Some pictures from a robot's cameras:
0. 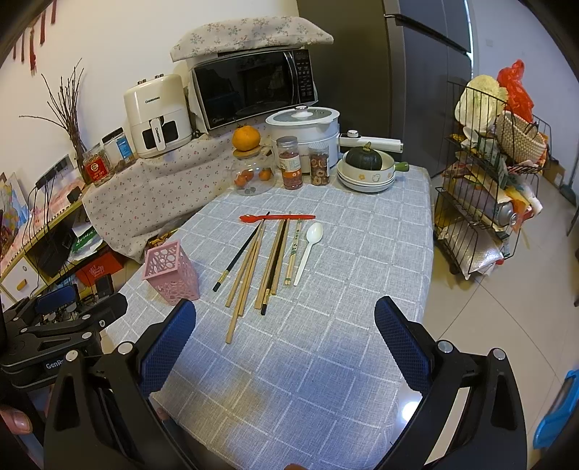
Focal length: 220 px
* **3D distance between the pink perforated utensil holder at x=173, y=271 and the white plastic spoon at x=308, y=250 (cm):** 26.0
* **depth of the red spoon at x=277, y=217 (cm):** 55.0
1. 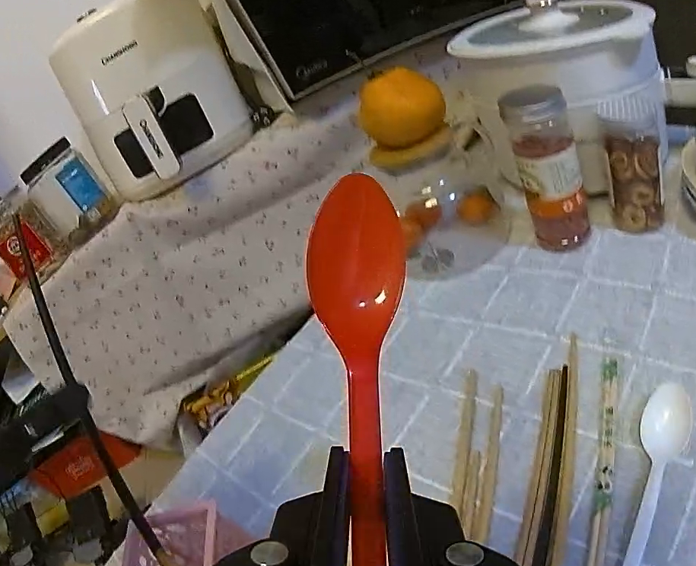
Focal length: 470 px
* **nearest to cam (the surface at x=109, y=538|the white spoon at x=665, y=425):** white spoon at x=665, y=425
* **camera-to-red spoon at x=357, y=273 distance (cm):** 13.6
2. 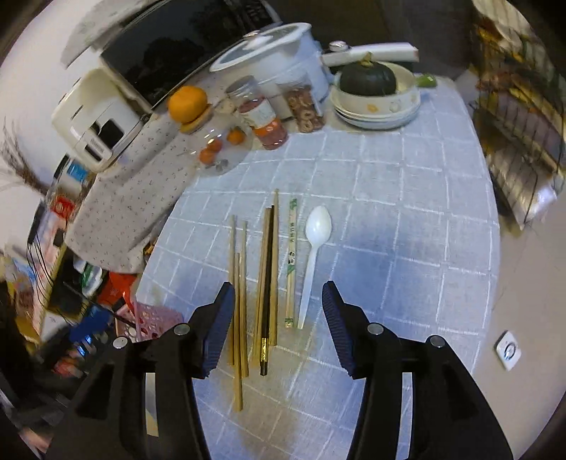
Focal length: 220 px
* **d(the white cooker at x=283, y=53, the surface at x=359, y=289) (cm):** 39.9
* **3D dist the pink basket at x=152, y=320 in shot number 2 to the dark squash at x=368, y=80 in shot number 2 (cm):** 48.8
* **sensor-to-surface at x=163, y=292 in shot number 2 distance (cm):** 37.2
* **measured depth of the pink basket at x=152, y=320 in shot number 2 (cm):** 26.2
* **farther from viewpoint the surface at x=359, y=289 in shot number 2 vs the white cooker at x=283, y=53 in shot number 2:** white cooker at x=283, y=53 in shot number 2
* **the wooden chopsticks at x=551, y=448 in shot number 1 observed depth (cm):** 27.1
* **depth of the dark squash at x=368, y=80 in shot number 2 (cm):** 25.4
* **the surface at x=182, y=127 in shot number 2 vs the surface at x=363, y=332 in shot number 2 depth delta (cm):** 29.5
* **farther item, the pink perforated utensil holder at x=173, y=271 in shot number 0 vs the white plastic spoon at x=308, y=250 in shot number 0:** white plastic spoon
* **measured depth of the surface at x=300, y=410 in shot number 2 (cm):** 19.9
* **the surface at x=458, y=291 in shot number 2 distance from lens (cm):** 18.2
